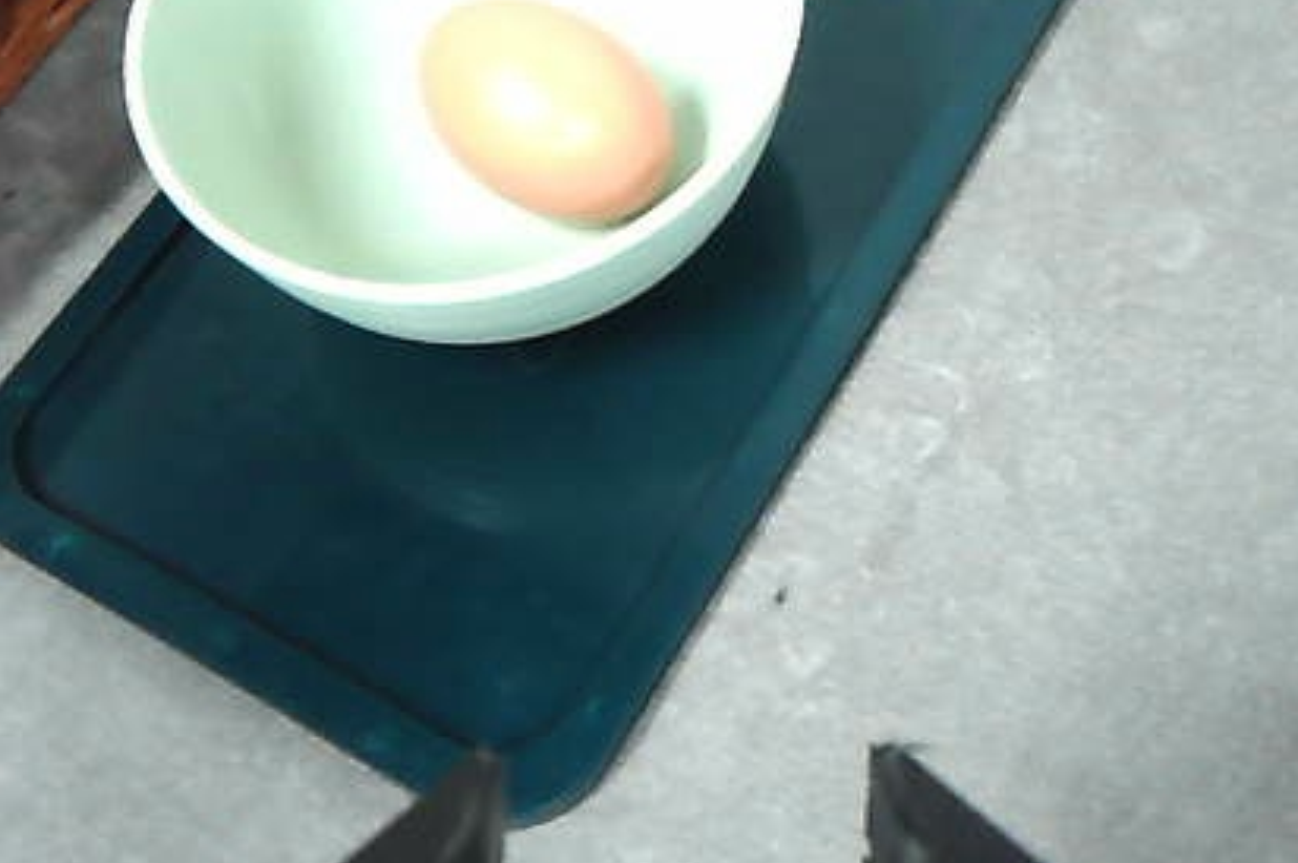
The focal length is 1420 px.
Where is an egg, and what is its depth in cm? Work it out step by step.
Pixel: (537, 96)
Edge pixels: (422, 47), (670, 171)
Size in pixels = √((670 - 422)² + (171 - 47)²) = 277 px
Physical size ≈ 6.1 cm
Distance from the camera = focal length × physical size / size in pixels = 1420 × 6.1 / 277 = 31.3 cm
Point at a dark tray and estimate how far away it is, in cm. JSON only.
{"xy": [445, 552], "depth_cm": 29.8}
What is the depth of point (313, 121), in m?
0.323
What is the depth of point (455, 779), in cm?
11.9
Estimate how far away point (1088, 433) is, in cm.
29.7
